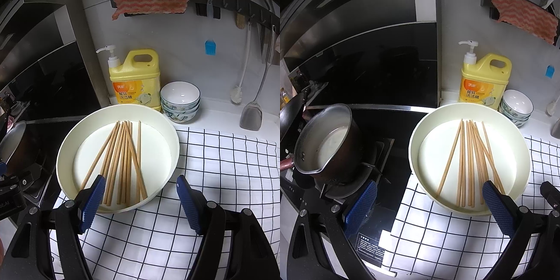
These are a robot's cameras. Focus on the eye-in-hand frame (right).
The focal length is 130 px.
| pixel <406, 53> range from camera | 30 centimetres |
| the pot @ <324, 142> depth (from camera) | 33 centimetres |
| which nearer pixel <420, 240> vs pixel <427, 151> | Pixel <420, 240> |
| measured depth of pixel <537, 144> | 32 centimetres |
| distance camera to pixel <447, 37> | 30 centimetres |
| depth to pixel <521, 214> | 5 centimetres |
